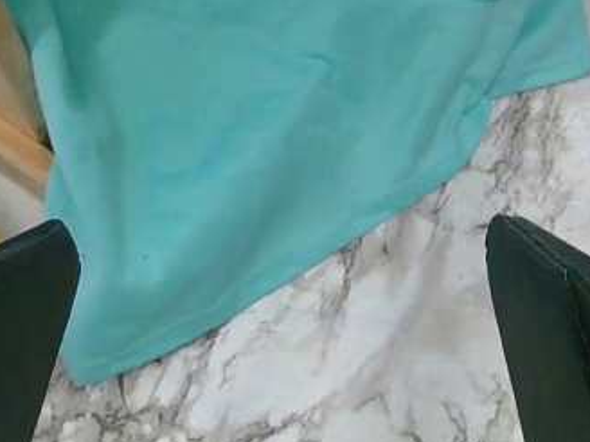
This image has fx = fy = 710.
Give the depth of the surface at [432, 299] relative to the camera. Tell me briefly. The distance between the lens and the surface at [432, 299] is 41.6 cm.
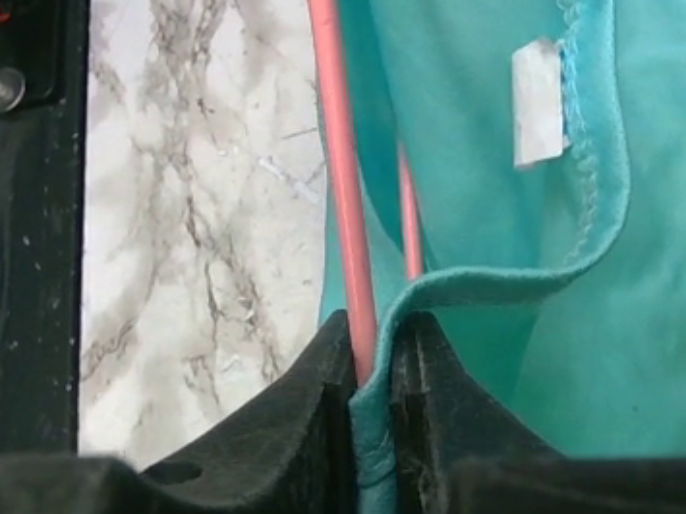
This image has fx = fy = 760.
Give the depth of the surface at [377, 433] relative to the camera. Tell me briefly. The distance between the lens and the surface at [377, 433] is 11.3 cm.
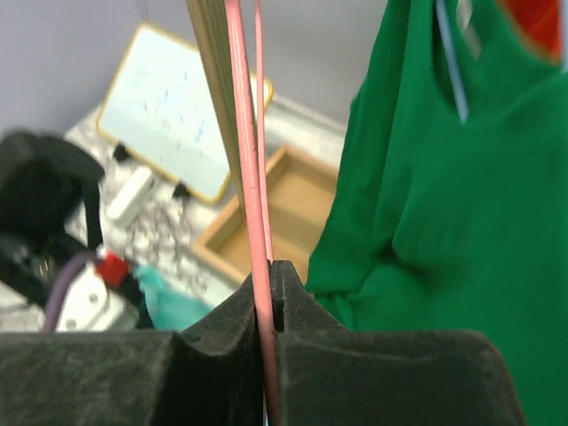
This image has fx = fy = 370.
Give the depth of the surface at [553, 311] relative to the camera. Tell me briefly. The distance between the lens and the surface at [553, 311] is 13.7 cm.
